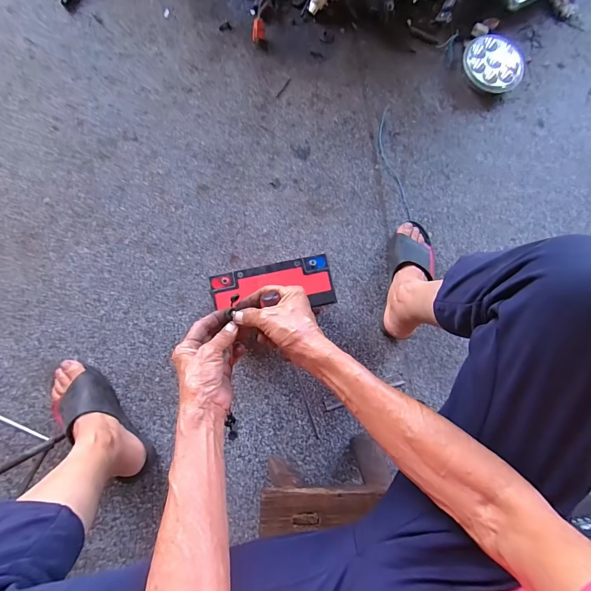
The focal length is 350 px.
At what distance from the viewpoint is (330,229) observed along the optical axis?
70.6cm

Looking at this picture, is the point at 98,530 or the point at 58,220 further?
the point at 58,220

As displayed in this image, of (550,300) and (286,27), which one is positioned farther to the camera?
(286,27)

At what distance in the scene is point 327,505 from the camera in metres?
0.459

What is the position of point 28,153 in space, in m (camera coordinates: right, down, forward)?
(-0.515, -0.274, 0.675)

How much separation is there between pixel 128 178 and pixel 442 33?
73.6 cm

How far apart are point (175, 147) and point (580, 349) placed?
717 millimetres

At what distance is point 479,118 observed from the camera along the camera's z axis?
76.5 centimetres

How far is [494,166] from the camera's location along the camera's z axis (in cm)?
75.0

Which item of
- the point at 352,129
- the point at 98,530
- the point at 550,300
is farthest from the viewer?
the point at 352,129

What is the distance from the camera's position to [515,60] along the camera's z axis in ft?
2.439

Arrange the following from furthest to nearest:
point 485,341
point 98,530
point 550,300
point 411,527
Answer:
point 98,530, point 411,527, point 485,341, point 550,300

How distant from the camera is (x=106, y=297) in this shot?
65.1 centimetres

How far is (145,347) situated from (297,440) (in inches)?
12.97

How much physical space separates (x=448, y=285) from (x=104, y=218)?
62.2 cm

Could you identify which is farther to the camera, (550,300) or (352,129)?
(352,129)

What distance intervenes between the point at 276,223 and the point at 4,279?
1.671ft

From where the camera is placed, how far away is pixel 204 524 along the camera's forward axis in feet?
0.999

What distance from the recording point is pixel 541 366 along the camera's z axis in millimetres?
269

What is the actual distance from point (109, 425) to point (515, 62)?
104.6 cm

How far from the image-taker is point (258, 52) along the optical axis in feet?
2.428

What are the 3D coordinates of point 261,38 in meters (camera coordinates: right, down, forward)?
(-0.071, -0.542, 0.737)

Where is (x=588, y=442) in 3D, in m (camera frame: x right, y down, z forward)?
(0.222, 0.111, 0.265)
